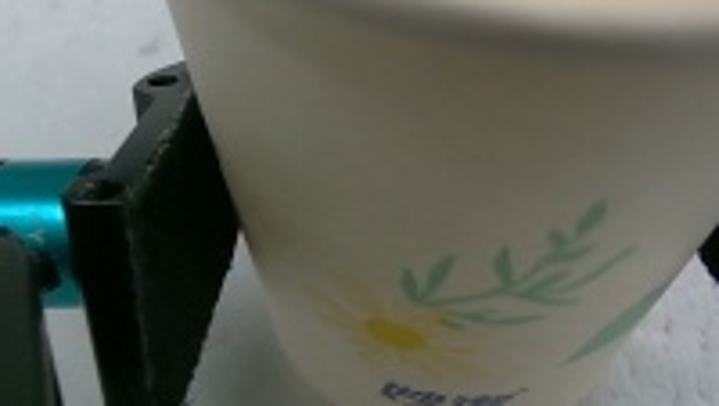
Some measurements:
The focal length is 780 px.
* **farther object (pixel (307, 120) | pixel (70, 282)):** pixel (70, 282)
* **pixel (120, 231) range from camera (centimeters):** 7.1
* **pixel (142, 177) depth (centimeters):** 7.4
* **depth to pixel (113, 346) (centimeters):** 7.5
